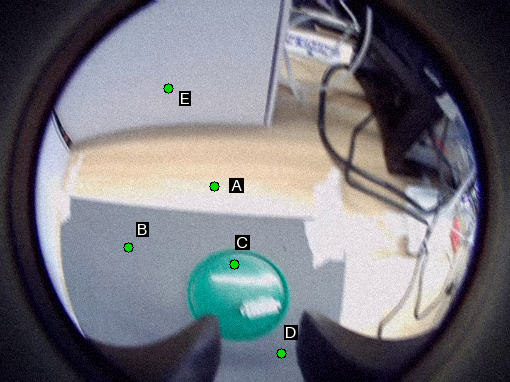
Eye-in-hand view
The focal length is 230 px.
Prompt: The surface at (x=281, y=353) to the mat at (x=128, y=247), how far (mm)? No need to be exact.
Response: 182 millimetres

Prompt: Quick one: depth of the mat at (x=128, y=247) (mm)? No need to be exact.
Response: 180 millimetres

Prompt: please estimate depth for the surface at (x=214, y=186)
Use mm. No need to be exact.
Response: 206 millimetres

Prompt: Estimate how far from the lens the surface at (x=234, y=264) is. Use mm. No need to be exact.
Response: 180 millimetres

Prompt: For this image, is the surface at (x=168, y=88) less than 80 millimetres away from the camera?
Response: no

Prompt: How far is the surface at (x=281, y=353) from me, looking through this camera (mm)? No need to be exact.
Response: 153 millimetres

